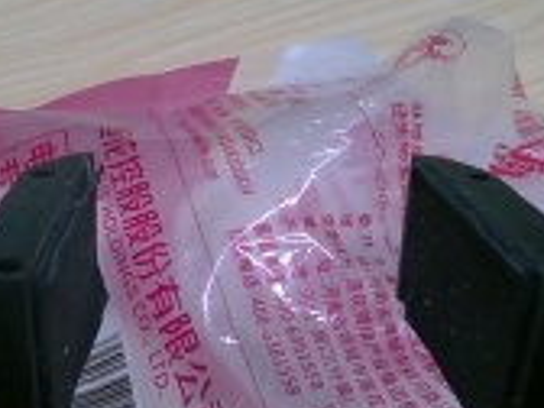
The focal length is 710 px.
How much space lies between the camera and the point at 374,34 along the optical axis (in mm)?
277

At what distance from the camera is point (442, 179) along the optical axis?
10.0cm

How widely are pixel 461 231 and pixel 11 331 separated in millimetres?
56

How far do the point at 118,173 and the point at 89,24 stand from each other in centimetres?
13.4

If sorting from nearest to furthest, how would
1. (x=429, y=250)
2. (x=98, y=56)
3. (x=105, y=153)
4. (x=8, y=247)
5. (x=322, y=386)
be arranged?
(x=8, y=247) → (x=429, y=250) → (x=322, y=386) → (x=105, y=153) → (x=98, y=56)

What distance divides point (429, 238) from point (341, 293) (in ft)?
0.14

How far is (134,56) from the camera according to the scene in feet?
0.83

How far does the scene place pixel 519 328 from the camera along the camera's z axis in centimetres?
8.0

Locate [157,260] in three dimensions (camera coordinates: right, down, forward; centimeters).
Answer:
(-2.3, 1.1, 13.7)

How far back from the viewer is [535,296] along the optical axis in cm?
7.8

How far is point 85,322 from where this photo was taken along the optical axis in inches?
3.63

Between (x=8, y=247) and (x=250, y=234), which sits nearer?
(x=8, y=247)

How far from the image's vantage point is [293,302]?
138 millimetres

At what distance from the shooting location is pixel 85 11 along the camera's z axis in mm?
268

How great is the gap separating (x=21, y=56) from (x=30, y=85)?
17mm

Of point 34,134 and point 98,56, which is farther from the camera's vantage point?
point 98,56

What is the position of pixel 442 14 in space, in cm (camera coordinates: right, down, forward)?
(6.7, -7.6, 29.0)

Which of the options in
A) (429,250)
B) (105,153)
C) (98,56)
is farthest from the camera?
(98,56)

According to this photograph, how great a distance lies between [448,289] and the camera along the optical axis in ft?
0.31

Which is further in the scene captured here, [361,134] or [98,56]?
[98,56]

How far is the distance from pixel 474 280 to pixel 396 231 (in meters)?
0.06

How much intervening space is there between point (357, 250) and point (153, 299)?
1.71 inches

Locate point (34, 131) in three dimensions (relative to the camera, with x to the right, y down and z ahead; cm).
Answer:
(-5.8, -1.8, 16.6)
